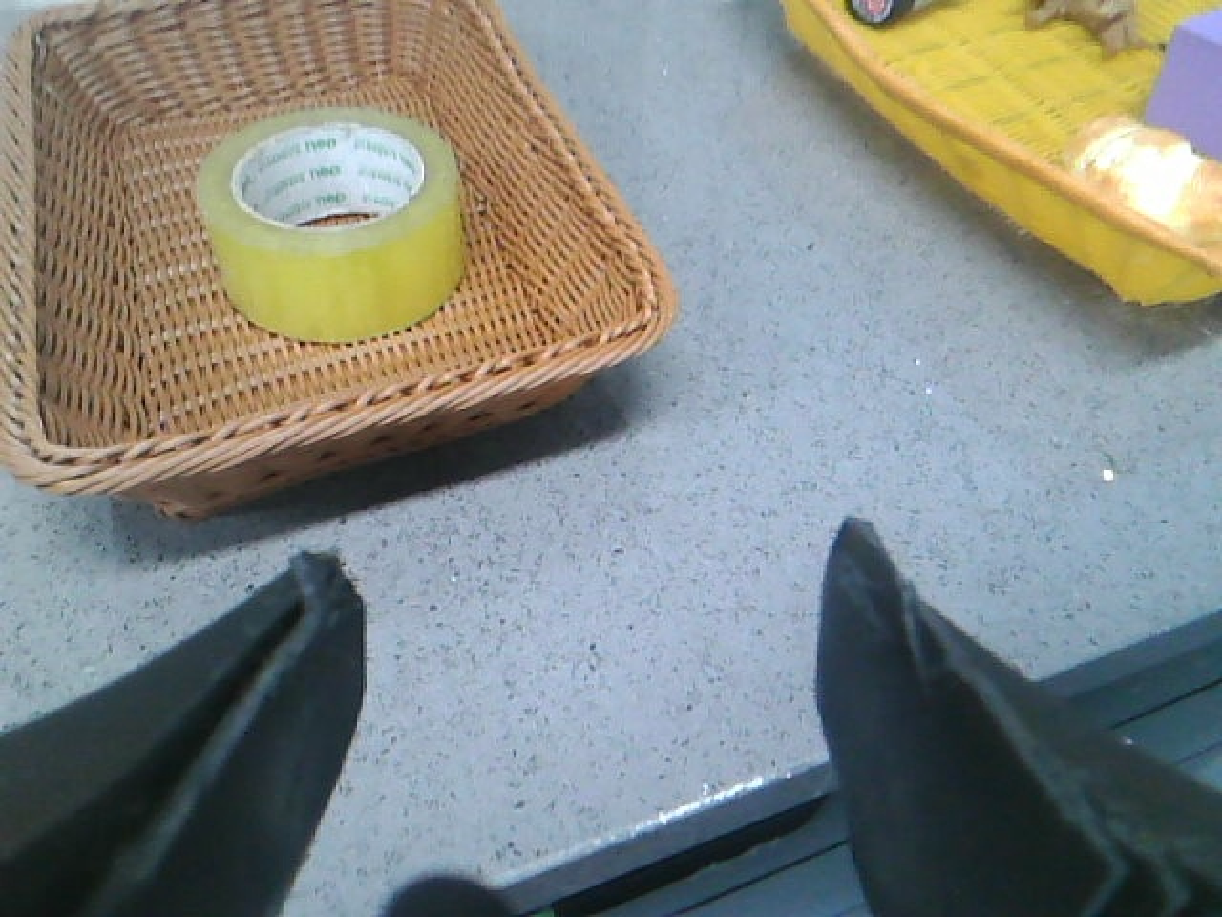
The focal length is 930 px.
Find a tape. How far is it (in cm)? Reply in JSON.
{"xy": [350, 281], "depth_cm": 38.6}
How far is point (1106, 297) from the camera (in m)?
0.470
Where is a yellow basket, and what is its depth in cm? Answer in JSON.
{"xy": [990, 94], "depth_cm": 58.4}
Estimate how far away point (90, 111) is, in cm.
49.6
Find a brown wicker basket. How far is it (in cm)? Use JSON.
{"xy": [142, 390], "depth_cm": 39.0}
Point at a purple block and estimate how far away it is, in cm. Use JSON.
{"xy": [1186, 104], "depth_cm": 54.0}
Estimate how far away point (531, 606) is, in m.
0.345
